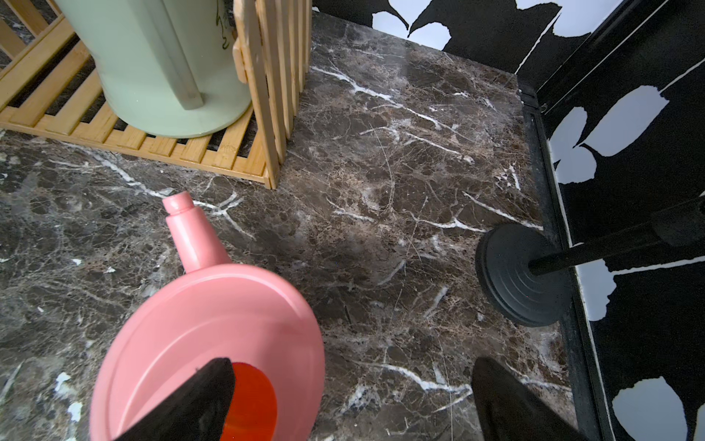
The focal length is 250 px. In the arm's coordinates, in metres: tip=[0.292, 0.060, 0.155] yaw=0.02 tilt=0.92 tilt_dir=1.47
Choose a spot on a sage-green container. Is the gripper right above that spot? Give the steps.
Sage-green container: at (160, 45)
Spot straight below the gripper: (325, 360)
Error right in the picture ≈ -0.140 m
Error up in the picture ≈ 0.196 m
Picture right, in the arm's axes = (cos(yaw), sin(yaw)) = (cos(0.02), sin(0.02)) = (1.000, 0.020)
Picture up, in the arm's axes = (-sin(yaw), cos(yaw)) = (-0.020, 1.000)
Move = error right × picture right + error up × picture up = -0.140 × (1.000, 0.020) + 0.196 × (-0.020, 1.000) = (-0.144, 0.193) m
Goal = tip + move = (0.292, 0.060) + (-0.144, 0.193) = (0.148, 0.253) m
Length of the move = √((-0.144)² + 0.193²) = 0.241 m
Lined up (within 0.02 m)? 0.241 ≥ 0.02, so no
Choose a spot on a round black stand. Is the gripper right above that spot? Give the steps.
Round black stand: at (532, 299)
Spot straight below the gripper: (325, 360)
Error right in the picture ≈ 0.220 m
Error up in the picture ≈ 0.056 m
Picture right, in the arm's axes = (cos(yaw), sin(yaw)) = (cos(0.02), sin(0.02)) = (1.000, 0.020)
Picture up, in the arm's axes = (-sin(yaw), cos(yaw)) = (-0.020, 1.000)
Move = error right × picture right + error up × picture up = 0.220 × (1.000, 0.020) + 0.056 × (-0.020, 1.000) = (0.219, 0.060) m
Goal = tip + move = (0.292, 0.060) + (0.219, 0.060) = (0.511, 0.120) m
Length of the move = √(0.219² + 0.060²) = 0.227 m
Lined up (within 0.02 m)? 0.227 ≥ 0.02, so no
